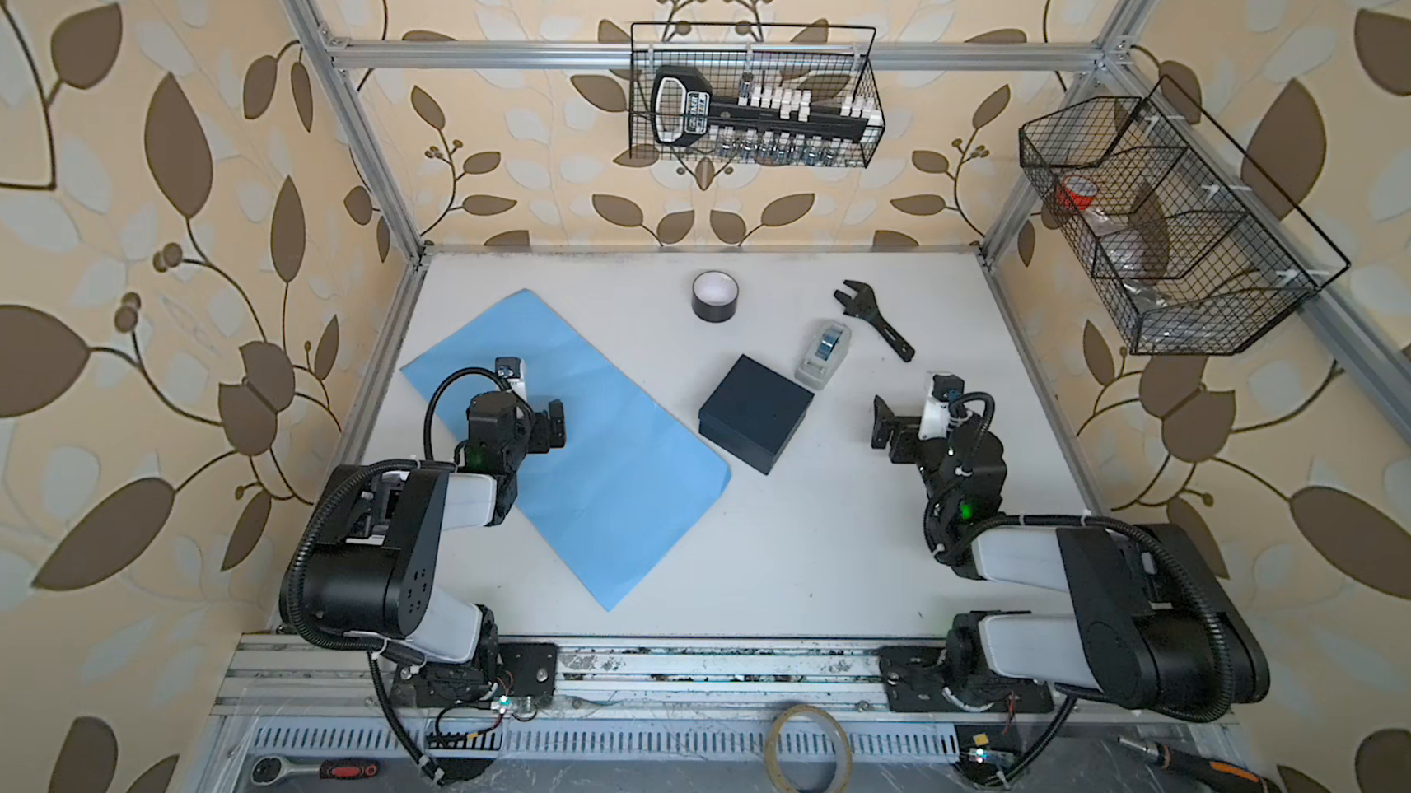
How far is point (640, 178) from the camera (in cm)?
112.9
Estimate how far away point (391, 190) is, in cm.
114.2
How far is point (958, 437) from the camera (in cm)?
70.9
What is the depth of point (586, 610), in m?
0.82
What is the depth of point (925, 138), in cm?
106.1
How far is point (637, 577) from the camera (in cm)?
84.1
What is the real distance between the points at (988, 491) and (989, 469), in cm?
3.3
